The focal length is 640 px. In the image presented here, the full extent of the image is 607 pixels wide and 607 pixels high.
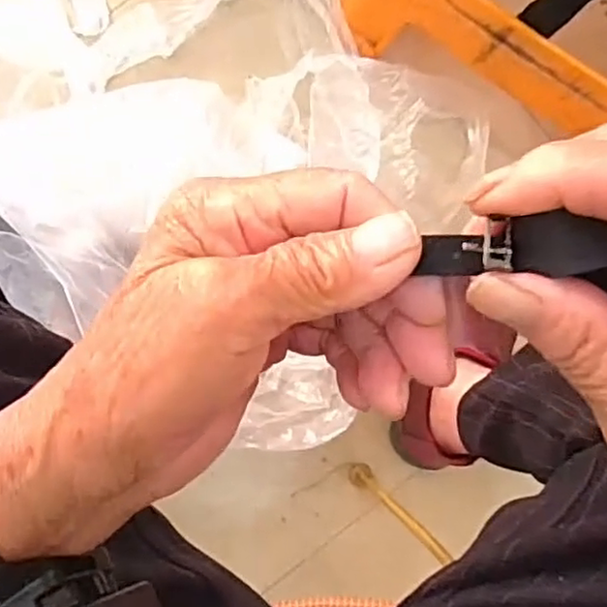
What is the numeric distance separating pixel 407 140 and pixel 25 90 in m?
0.392

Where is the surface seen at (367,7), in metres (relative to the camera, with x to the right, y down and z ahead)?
(0.059, -0.301, 0.666)

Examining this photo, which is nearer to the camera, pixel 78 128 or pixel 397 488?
pixel 78 128

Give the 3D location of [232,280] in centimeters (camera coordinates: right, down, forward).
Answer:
(-1.7, -0.5, 14.8)

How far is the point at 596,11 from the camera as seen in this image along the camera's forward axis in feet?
2.522

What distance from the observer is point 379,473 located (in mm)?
708

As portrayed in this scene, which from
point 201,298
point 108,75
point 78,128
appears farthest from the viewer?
point 108,75

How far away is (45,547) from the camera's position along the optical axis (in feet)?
0.574

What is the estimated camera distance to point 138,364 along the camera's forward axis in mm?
146

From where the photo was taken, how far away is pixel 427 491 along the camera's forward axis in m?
0.706

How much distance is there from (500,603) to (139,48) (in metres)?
0.598

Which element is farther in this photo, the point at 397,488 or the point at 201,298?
the point at 397,488

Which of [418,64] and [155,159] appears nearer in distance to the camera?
[155,159]

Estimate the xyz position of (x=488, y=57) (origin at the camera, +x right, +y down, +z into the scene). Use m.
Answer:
(0.160, -0.222, 0.611)

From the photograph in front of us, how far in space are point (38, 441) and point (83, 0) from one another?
2.179 feet

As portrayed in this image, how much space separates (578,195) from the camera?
14.8 cm

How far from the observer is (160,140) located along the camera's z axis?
611mm

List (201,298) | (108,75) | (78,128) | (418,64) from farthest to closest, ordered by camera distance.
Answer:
(418,64) → (108,75) → (78,128) → (201,298)

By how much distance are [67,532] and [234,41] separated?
0.629 m

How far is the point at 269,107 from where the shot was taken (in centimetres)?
64.2

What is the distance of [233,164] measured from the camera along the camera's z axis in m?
0.581

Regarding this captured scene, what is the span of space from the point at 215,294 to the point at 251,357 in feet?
0.061

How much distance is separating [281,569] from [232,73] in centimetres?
53.0
